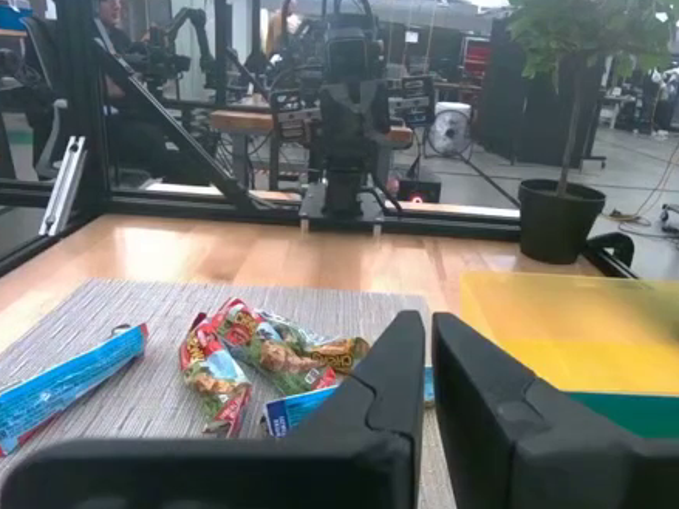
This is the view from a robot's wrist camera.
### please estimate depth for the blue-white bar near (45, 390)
33.6 centimetres.

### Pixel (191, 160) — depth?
72.8 centimetres.

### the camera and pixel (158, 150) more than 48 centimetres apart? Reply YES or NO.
YES.

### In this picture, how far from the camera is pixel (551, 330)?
47.1 centimetres.

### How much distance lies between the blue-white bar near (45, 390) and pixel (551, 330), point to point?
41.8 centimetres.

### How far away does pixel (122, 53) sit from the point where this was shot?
71.2 centimetres.

